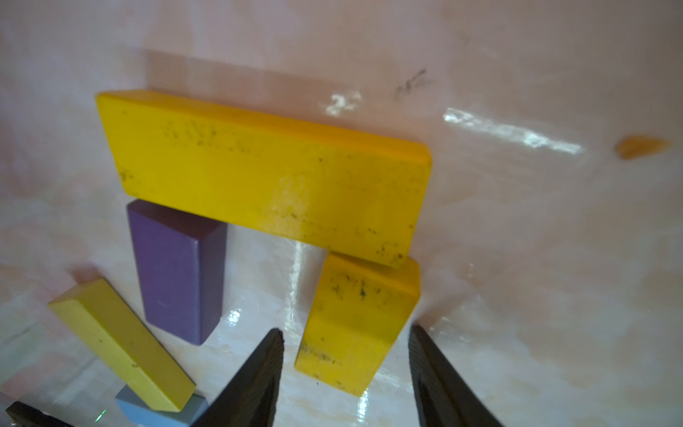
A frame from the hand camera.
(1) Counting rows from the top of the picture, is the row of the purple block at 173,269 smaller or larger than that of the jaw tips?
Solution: The row number is smaller for the purple block at 173,269.
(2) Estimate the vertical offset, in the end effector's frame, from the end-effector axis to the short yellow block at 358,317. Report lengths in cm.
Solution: 2 centimeters up in the tool frame.
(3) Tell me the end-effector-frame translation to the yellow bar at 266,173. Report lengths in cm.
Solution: 2 centimeters left, 7 centimeters up and 0 centimeters back in the gripper frame.
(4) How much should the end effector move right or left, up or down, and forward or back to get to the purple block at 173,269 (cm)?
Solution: Travel 6 centimeters left, 3 centimeters up and 1 centimeter forward.
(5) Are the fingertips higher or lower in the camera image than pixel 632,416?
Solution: In the camera image, the fingertips appear higher than pixel 632,416.
